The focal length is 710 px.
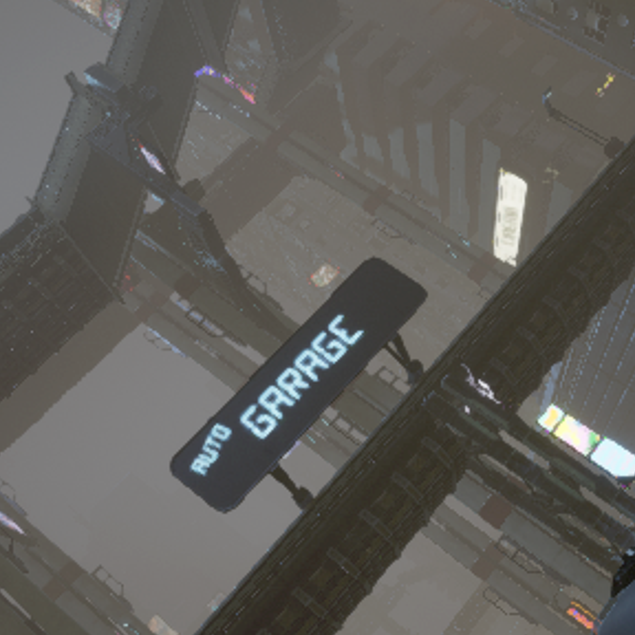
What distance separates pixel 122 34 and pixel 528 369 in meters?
25.8

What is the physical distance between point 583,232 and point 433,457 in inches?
338

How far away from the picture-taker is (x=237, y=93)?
190ft

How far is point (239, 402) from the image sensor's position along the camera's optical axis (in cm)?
1811

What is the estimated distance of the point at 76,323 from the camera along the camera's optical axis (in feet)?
106

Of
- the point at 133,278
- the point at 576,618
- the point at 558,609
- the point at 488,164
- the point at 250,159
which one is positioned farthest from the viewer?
the point at 250,159

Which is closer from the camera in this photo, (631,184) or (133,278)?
(631,184)

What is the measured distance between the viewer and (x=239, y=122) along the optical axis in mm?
56592

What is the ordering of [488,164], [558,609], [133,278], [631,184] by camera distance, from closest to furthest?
[631,184] < [558,609] < [133,278] < [488,164]

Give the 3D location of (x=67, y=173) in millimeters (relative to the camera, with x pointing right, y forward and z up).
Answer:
(-9736, 33131, 5328)

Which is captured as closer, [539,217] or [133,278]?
[133,278]

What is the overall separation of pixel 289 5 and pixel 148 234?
1901cm

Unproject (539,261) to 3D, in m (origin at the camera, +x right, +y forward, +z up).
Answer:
(6.92, 21.84, 1.67)

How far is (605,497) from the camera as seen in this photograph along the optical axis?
701 inches

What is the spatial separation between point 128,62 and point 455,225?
32.3 m

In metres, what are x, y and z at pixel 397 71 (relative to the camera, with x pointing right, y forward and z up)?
(6.39, 55.67, 17.04)

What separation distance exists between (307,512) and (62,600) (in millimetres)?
27674

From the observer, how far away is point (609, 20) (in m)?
37.2

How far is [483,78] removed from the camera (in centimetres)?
5414

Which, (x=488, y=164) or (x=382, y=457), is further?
(x=488, y=164)

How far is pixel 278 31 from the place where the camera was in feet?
161

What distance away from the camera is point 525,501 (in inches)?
794

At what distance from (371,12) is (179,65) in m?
24.8
